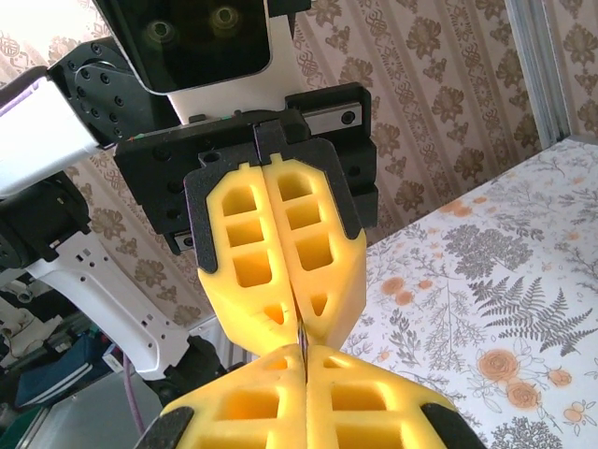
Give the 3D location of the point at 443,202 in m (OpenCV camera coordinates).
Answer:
(0.312, -0.048, 0.801)

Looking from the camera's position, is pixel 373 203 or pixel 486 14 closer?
pixel 373 203

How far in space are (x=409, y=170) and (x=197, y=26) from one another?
0.709 meters

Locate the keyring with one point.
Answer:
(302,340)

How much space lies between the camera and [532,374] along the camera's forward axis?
0.375 metres

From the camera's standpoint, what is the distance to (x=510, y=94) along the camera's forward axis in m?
0.727

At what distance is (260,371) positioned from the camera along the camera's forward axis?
0.076 m

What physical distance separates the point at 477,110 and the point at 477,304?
436 mm

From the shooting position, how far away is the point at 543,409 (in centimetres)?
34.4

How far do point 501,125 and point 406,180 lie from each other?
22.3 centimetres

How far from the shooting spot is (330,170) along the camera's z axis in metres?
0.119

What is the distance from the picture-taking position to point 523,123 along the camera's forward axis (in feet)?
2.474

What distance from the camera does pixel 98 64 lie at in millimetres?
209

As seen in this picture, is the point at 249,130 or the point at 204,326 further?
the point at 204,326

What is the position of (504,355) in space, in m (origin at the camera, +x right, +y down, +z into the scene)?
(0.228, 0.148, 0.406)

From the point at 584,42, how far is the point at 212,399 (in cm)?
80.1

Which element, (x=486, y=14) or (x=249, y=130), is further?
(x=486, y=14)

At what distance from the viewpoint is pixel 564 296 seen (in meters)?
0.428
